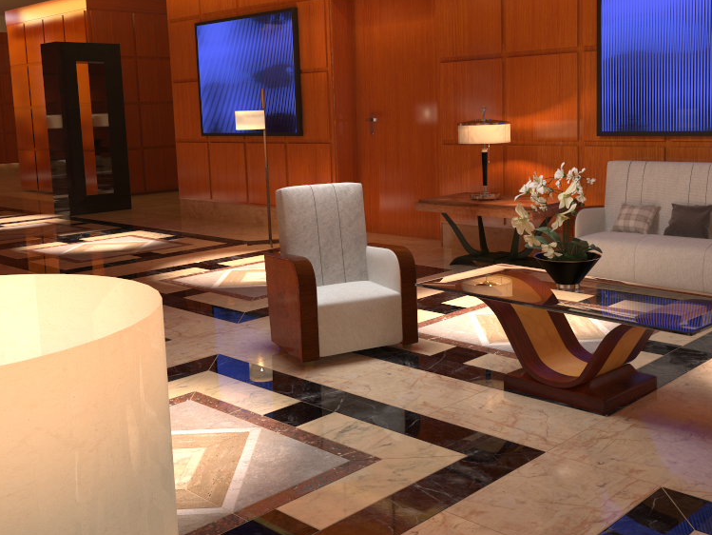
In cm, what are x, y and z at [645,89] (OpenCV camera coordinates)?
(233, -143, 659)

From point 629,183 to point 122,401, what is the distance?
6.48 metres

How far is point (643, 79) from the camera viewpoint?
6.59 metres

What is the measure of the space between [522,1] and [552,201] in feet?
6.13

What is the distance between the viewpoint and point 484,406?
13.2 feet

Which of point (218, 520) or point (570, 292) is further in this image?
point (570, 292)

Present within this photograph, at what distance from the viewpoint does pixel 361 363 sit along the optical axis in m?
4.78

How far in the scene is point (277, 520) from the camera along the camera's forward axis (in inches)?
119

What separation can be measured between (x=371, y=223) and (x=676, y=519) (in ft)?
23.1

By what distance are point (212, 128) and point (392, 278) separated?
261 inches

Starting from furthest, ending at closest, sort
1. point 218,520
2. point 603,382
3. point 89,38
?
point 89,38
point 603,382
point 218,520

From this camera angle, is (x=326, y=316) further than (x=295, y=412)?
Yes

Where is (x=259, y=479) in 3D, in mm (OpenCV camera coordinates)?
(-371, 820, 3350)

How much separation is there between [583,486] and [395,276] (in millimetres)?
2024

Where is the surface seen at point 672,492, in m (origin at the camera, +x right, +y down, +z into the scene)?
(1.15, 0.82, 3.05)

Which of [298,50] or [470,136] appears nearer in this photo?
[470,136]

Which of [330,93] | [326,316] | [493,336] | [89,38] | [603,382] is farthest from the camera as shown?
[89,38]

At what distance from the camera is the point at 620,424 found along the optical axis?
3.71 meters

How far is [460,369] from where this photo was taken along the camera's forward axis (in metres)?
4.58

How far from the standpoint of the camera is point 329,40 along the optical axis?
923 cm

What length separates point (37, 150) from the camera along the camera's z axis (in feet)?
53.8

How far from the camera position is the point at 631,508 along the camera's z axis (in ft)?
9.69

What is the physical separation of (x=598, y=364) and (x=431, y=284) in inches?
38.6
